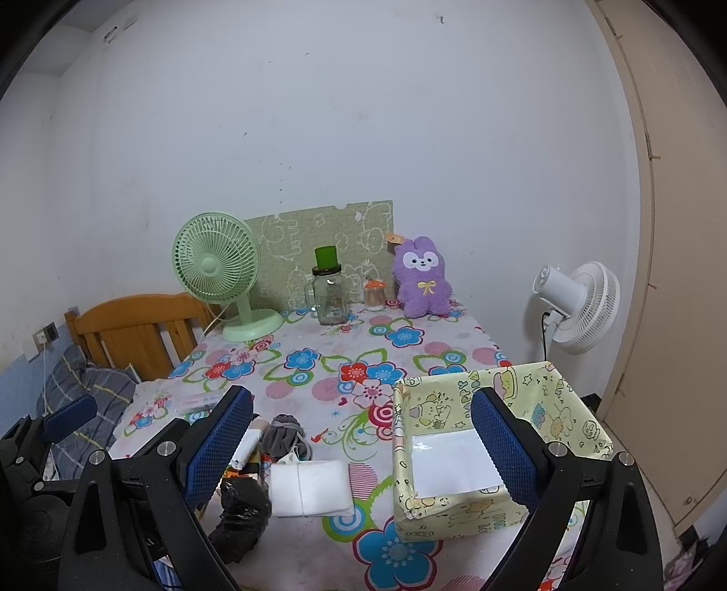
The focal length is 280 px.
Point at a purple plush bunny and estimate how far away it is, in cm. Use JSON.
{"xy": [417, 267], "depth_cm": 67.8}
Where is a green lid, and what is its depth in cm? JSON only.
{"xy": [326, 257], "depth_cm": 64.4}
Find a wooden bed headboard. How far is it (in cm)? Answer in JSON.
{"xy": [127, 325], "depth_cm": 80.0}
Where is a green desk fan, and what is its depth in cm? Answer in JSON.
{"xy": [216, 253], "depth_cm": 53.1}
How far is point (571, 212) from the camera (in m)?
0.71
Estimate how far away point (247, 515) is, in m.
0.21
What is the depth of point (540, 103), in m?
0.57
